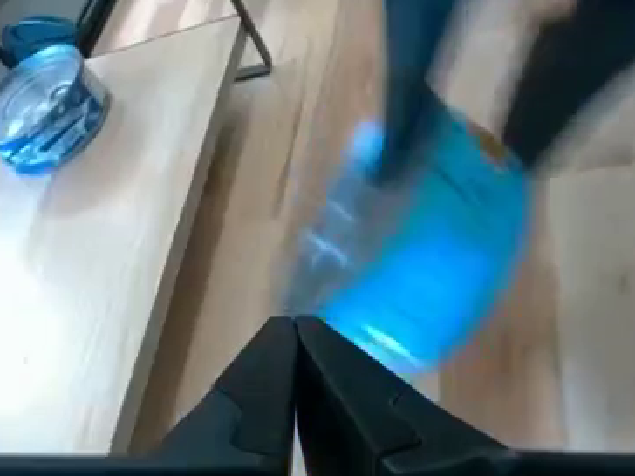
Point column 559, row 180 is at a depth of 26.7 cm.
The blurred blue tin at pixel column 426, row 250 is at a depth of 15.2 cm.
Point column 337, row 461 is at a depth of 7.5 cm.
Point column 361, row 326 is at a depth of 15.6 cm.
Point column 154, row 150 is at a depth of 31.4 cm.
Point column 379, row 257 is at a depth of 15.3 cm.
